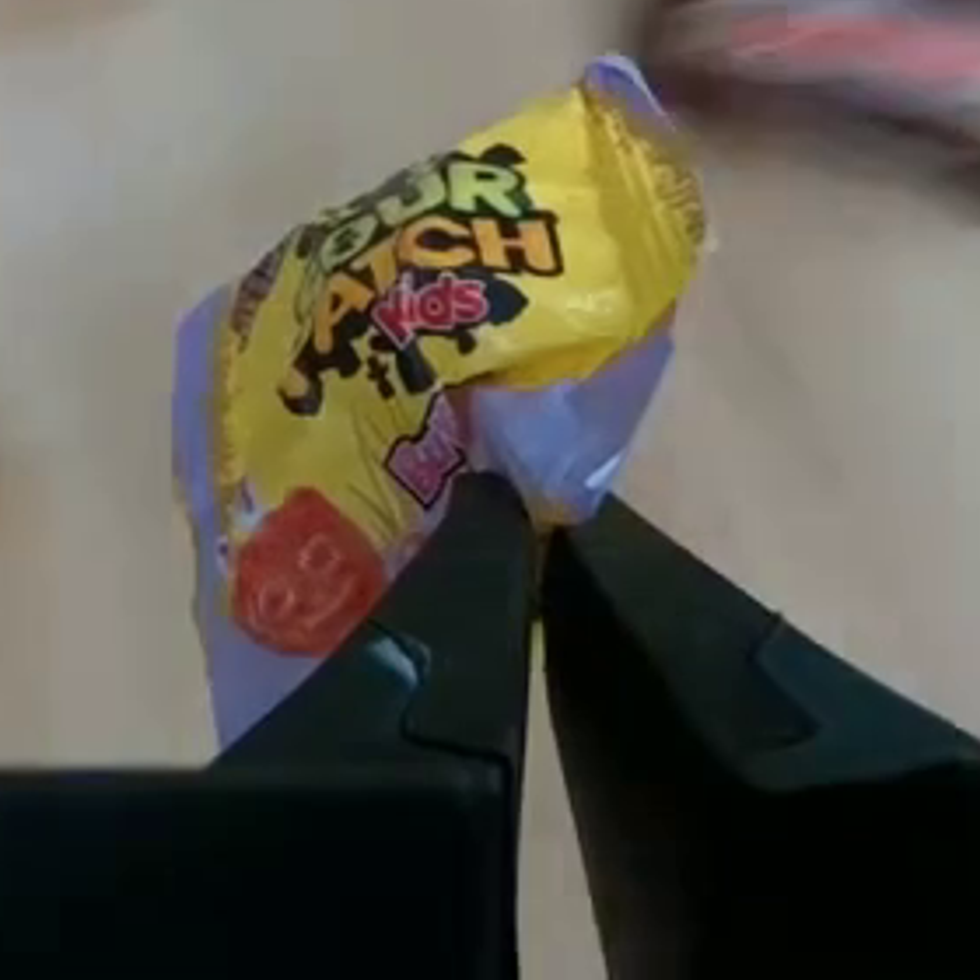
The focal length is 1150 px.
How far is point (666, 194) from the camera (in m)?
0.122
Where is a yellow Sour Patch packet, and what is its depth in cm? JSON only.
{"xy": [432, 348], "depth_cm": 11.2}
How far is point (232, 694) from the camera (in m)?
0.121
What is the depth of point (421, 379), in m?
0.112
